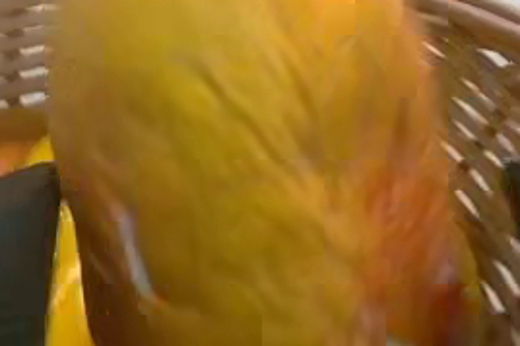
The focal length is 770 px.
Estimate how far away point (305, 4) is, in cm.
7.9
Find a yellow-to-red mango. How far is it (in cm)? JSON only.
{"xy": [245, 117], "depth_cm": 7.7}
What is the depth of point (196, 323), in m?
0.080
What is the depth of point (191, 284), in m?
0.080
